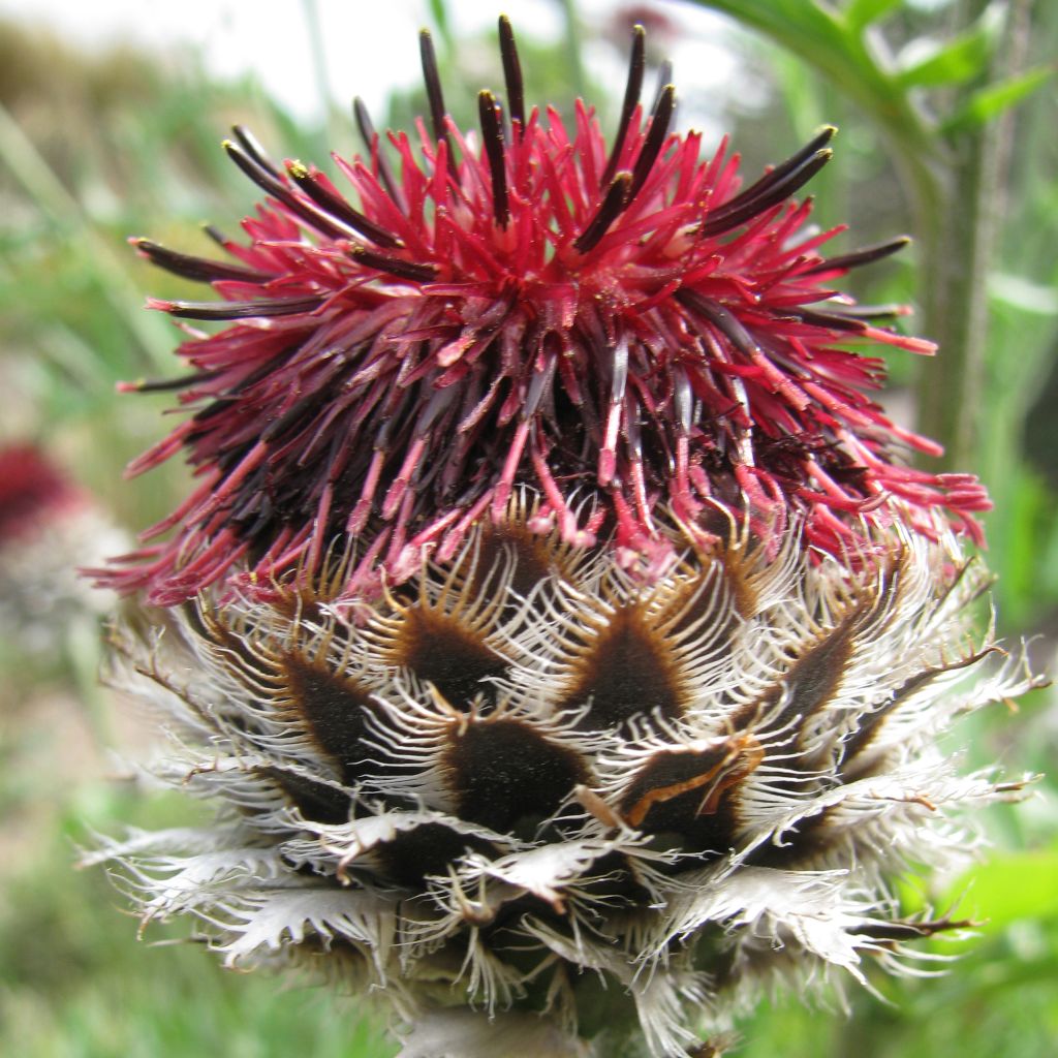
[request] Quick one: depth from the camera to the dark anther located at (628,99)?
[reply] 6.1 centimeters
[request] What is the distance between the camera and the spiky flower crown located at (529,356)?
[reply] 5.6 centimeters
